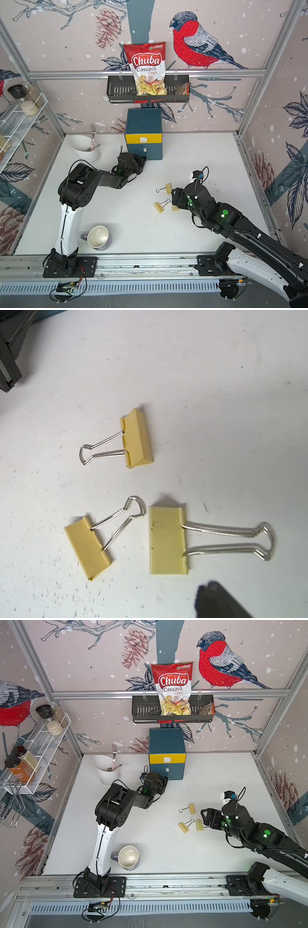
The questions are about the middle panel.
The estimated depth of the spot at <113, 542> from the camera is 27.4 cm.
The spot at <51, 481> appears at a camera distance of 30.5 cm.
Along the camera's viewing axis, the spot at <139, 372> is 30.6 cm out.
The vector from the spot at <51, 481> to the spot at <230, 443> has a length of 19.1 cm.
